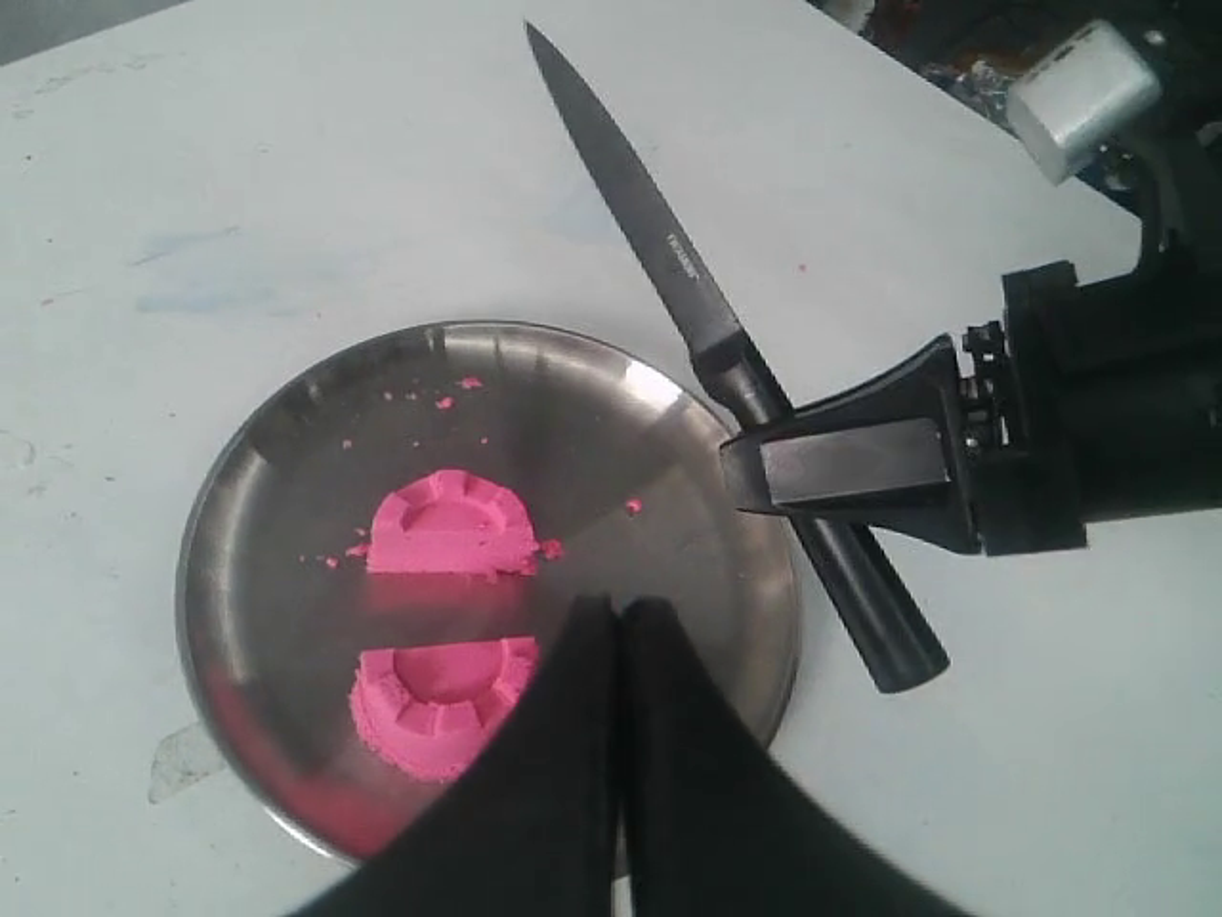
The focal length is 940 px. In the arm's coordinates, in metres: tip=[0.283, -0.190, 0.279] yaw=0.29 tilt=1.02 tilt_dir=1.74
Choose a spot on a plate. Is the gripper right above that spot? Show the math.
Plate: pixel (548, 411)
Going straight down, the gripper lands: below the image
Error right in the image ≈ 0.017 m
Error up in the image ≈ 0.240 m
Image right, in the arm's axes = (cos(yaw), sin(yaw)) = (cos(0.29), sin(0.29)) = (0.958, 0.286)
Image up, in the arm's axes = (-sin(yaw), cos(yaw)) = (-0.286, 0.958)
Move = error right * image right + error up * image up = 0.017 * (0.958, 0.286) + 0.240 * (-0.286, 0.958) = (-0.052, 0.235) m
New position = tip + move = (0.283, -0.190) + (-0.052, 0.235) = (0.231, 0.045) m
Distance to move = sqrt((-0.052)^2 + 0.235^2) = 0.241 m
Lined up (within 0.02 m)? 0.241 >= 0.02, so no
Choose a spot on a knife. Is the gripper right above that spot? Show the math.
Knife: pixel (898, 644)
Going straight down, the gripper lands: below the image
Error right in the image ≈ 0.103 m
Error up in the image ≈ 0.061 m
Image right, in the arm's axes = (cos(yaw), sin(yaw)) = (cos(0.29), sin(0.29)) = (0.958, 0.286)
Image up, in the arm's axes = (-sin(yaw), cos(yaw)) = (-0.286, 0.958)
Move = error right * image right + error up * image up = 0.103 * (0.958, 0.286) + 0.061 * (-0.286, 0.958) = (0.081, 0.088) m
New position = tip + move = (0.283, -0.190) + (0.081, 0.088) = (0.364, -0.102) m
Distance to move = sqrt(0.081^2 + 0.088^2) = 0.120 m
Lined up (within 0.02 m)? 0.120 >= 0.02, so no
